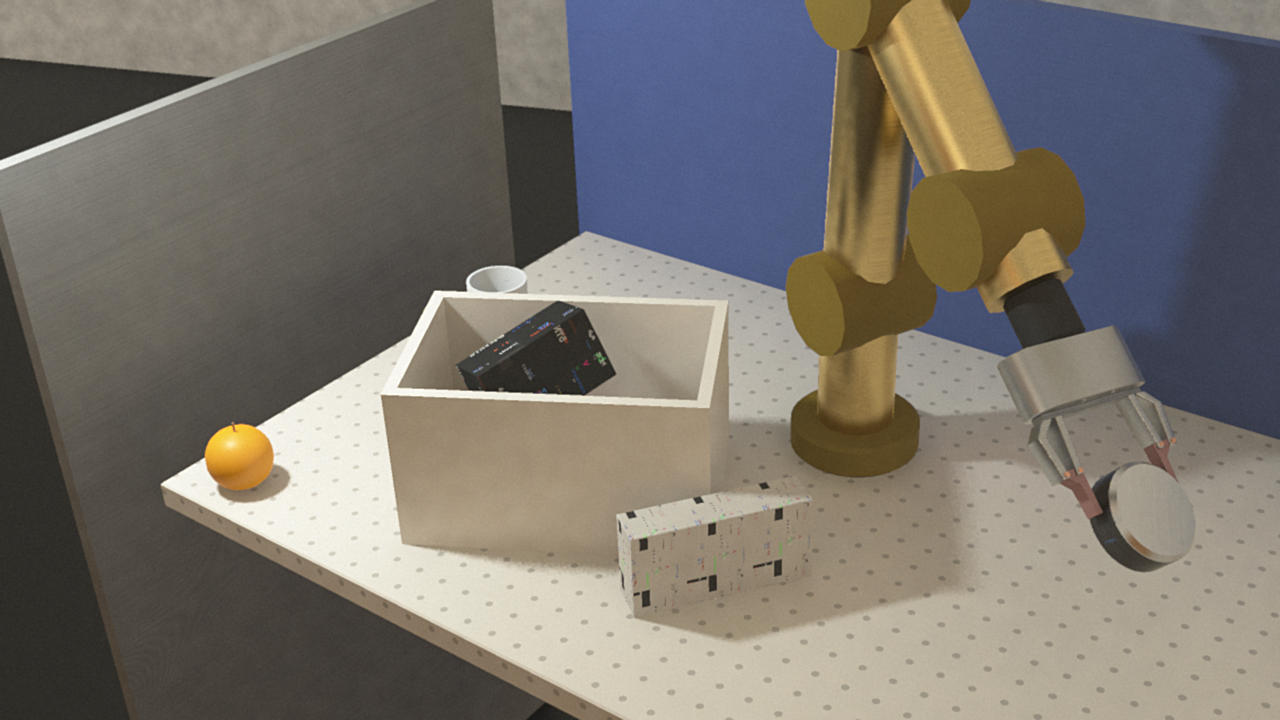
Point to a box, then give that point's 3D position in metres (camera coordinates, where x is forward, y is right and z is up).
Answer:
(715,545), at (1.363, 0.067, -0.165)

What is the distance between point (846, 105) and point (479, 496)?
0.49m

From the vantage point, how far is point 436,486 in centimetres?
144.0

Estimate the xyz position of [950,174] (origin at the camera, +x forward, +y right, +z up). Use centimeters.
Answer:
(127.1, 25.7, 15.4)

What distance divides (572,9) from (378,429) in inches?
23.74

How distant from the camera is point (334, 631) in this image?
211.5 cm

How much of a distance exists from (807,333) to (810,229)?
0.34m

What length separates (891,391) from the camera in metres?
1.55

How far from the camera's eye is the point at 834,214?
56.87 inches

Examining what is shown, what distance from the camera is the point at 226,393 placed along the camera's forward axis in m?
1.83

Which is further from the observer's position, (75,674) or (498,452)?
(75,674)

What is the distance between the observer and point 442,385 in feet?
5.13

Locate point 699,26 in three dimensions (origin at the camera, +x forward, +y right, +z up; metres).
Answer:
(1.802, 0.070, 0.392)

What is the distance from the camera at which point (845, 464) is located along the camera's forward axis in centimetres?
154.0

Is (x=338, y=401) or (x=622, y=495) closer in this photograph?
(x=622, y=495)

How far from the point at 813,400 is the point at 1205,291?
41.2 centimetres

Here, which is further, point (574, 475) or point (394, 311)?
point (394, 311)

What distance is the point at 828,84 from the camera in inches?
68.02
